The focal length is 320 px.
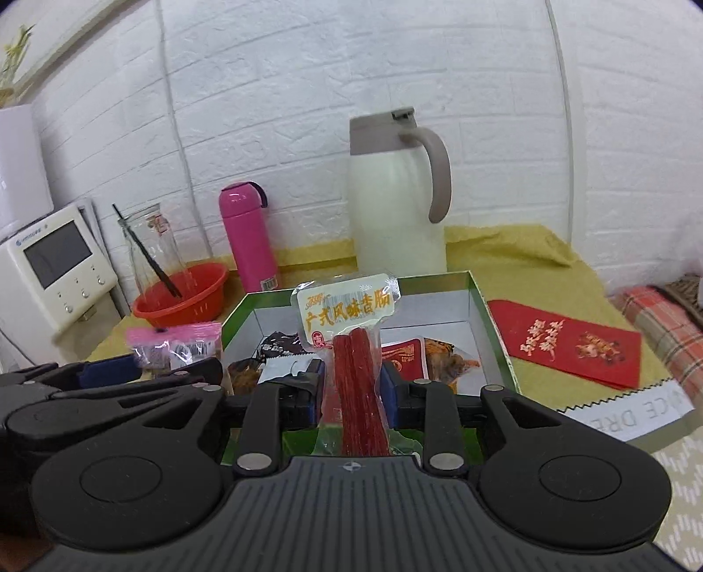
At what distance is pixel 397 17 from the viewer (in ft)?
1.224

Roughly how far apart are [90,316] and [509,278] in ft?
2.689

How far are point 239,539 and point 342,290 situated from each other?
14.4 centimetres

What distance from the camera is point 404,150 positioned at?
14.71 inches

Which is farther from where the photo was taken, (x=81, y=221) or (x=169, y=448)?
(x=81, y=221)

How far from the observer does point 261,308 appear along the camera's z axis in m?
0.417

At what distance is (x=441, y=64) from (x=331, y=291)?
43.4 centimetres

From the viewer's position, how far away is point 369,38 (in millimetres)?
395

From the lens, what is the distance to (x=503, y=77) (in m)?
0.398

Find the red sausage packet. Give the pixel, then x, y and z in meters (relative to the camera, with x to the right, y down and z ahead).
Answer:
(356, 374), at (0.001, 0.039, 0.141)

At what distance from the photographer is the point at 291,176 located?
1.680 feet

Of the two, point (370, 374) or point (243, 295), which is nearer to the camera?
point (370, 374)

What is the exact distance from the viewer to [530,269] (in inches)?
18.61

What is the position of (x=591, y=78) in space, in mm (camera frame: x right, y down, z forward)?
(404, -352, 361)

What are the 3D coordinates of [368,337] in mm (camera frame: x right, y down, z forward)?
(7, 26, 160)

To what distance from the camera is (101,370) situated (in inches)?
6.39

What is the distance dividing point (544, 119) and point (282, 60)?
1.414 ft

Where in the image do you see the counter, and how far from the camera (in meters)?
(527, 259), 0.486 meters

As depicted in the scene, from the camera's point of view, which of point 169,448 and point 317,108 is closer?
point 169,448
